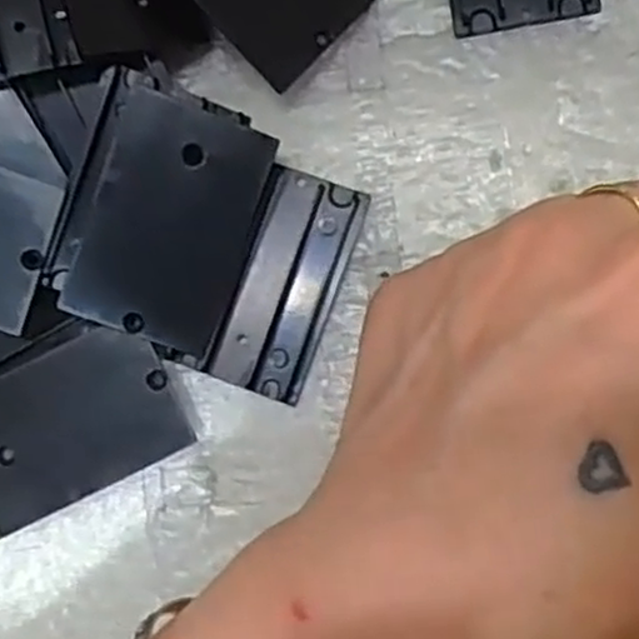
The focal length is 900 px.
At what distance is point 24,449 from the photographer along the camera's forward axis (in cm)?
22.4

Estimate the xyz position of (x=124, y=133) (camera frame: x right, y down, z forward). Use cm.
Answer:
(-4.5, -4.3, 21.4)

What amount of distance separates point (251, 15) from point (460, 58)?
0.052m

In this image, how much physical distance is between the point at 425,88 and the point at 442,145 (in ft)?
0.050

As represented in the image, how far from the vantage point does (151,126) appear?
214 millimetres

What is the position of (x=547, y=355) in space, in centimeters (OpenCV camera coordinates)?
(3.8, 0.6, 14.9)

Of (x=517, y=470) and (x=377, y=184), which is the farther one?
(x=377, y=184)

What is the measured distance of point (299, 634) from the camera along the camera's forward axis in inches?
5.60

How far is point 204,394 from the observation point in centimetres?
22.4

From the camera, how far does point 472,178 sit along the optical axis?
225 millimetres

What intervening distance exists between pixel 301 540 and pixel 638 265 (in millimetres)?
74

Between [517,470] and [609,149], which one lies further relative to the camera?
[609,149]

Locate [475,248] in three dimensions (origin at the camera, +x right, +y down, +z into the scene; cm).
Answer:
(3.0, -1.4, 17.5)

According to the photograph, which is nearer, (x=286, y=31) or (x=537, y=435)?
(x=537, y=435)

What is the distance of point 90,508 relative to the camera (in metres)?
0.226

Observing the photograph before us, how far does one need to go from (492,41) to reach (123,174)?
0.096 metres

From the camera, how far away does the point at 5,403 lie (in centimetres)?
22.3

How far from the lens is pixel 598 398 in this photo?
144 mm

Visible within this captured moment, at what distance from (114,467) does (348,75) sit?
0.373 feet

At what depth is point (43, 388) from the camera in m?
0.222
